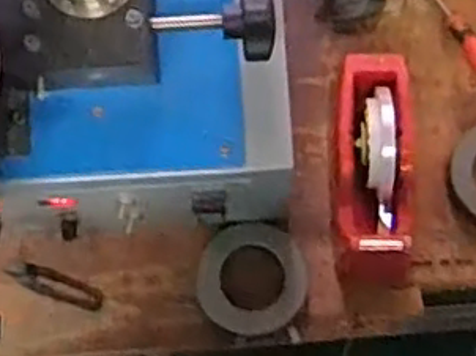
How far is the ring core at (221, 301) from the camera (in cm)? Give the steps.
Edge pixels: (251, 222), (251, 339)
Real size ≈ 11.1 cm
Size in the image = 339 - 222 = 117 px
Focal length ≈ 900 px
Depth = focal length × real size / size in the image = 900 × 11.1 / 117 = 85.4 cm
